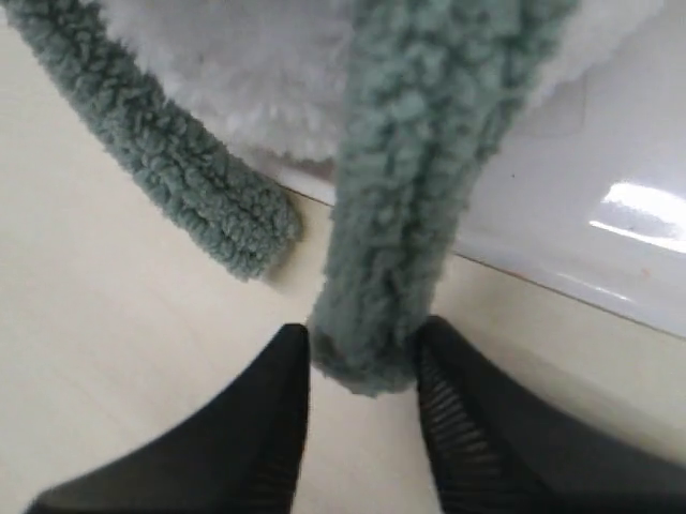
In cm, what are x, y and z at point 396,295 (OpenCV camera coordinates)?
(1.1, 1.2, 10.3)

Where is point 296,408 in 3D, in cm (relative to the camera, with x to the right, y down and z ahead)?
(-0.8, 3.2, 9.9)

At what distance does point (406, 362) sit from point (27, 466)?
0.732 feet

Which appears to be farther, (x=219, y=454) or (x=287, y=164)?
(x=287, y=164)

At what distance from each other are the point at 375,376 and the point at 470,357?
2.6 centimetres

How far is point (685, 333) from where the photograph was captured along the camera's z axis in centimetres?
13.6

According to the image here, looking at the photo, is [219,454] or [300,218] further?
[300,218]

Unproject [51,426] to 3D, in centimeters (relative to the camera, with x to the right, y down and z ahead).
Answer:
(-13.3, 8.8, 24.5)

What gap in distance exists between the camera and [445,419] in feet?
0.305

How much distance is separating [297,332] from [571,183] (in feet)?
0.312

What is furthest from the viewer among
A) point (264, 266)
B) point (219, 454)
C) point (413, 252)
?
point (264, 266)

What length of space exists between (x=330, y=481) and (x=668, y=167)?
0.458ft

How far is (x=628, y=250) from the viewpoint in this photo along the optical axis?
0.477ft

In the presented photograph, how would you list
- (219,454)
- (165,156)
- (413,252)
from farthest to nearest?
(165,156) → (413,252) → (219,454)

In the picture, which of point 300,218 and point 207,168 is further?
point 300,218

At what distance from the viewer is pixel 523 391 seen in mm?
83

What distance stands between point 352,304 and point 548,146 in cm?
9.0

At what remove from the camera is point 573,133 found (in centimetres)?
15.6

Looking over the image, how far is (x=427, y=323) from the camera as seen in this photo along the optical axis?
0.112 m

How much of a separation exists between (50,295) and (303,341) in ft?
0.661

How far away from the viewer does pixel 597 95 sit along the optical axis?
6.10 inches

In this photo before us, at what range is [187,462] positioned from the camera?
2.52 inches

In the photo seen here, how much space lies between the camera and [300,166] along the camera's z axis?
19.2 cm
